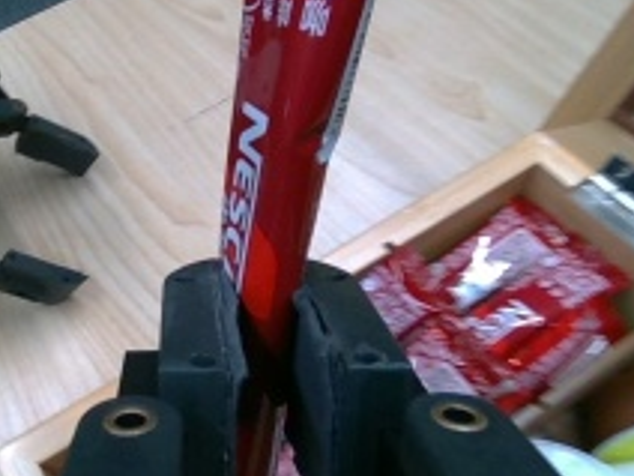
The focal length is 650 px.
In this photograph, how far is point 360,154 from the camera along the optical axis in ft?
1.17

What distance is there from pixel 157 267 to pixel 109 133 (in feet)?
0.33

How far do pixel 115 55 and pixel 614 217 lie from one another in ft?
0.97

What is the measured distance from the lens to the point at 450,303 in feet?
0.72

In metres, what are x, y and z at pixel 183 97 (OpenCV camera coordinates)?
(-0.079, -0.083, 0.380)

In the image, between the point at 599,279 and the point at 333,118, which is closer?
the point at 333,118

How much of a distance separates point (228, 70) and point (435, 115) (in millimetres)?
123

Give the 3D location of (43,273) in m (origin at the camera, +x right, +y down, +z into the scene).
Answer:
(-0.122, 0.016, 0.274)

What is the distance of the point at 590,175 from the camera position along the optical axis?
254 millimetres

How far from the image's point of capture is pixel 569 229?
259 mm

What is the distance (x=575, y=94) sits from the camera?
0.845 ft

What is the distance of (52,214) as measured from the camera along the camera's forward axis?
0.33m

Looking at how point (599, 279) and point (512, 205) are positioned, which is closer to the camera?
point (599, 279)

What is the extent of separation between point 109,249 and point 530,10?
29.0 cm

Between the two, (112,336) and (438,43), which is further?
(438,43)

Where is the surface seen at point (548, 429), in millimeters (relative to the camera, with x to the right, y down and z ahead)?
(81, 69, 248)

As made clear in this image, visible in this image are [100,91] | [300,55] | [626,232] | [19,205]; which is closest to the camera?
[300,55]

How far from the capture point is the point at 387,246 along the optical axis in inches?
9.20

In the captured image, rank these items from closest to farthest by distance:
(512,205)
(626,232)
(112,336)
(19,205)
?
(626,232)
(512,205)
(112,336)
(19,205)

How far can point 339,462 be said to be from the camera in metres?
0.08

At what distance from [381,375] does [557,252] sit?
194 millimetres

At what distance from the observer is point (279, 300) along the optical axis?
90mm

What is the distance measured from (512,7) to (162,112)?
221 mm
